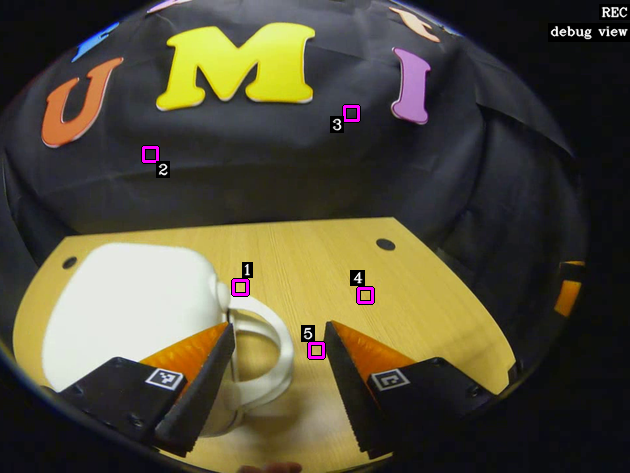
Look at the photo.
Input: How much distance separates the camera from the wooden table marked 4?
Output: 14.7 inches
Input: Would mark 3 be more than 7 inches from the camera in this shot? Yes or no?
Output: yes
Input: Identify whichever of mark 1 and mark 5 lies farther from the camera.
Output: mark 1
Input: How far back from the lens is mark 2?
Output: 12.9 inches
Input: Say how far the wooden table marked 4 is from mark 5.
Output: 6.1 inches
